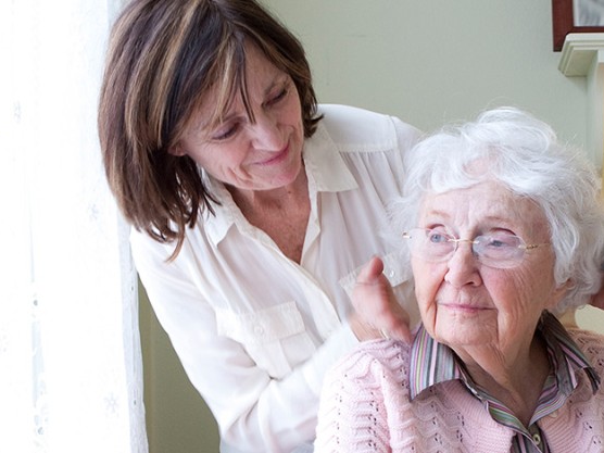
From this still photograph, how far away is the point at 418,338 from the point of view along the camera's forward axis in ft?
4.81

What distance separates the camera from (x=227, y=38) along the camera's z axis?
1.43m

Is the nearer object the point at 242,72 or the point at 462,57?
the point at 242,72

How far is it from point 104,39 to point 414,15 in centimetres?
90

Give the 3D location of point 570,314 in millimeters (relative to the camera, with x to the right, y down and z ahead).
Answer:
(373, 122, 1643)

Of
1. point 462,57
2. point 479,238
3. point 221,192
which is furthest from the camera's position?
point 462,57

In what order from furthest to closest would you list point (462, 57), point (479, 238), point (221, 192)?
point (462, 57) > point (221, 192) > point (479, 238)

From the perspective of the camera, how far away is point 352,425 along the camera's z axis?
1.40 metres

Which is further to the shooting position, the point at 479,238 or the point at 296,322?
the point at 296,322

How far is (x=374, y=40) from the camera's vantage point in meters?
2.35

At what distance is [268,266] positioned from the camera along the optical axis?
1.72 metres

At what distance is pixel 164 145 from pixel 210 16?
18cm

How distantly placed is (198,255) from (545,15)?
1.01 meters

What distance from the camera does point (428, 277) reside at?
4.59 ft

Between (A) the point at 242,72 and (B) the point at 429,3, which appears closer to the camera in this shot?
(A) the point at 242,72

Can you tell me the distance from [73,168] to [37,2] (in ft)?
0.73

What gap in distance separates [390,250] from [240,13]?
1.30 feet

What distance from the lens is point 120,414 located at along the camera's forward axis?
1613mm

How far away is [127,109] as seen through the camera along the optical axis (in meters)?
1.47

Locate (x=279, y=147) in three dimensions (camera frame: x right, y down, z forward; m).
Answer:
(-0.03, -0.10, 1.46)

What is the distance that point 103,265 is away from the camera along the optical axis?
1.58 meters

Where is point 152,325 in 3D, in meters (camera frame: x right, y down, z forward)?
(-0.29, 0.19, 2.32)

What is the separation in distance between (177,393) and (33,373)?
38.0 inches
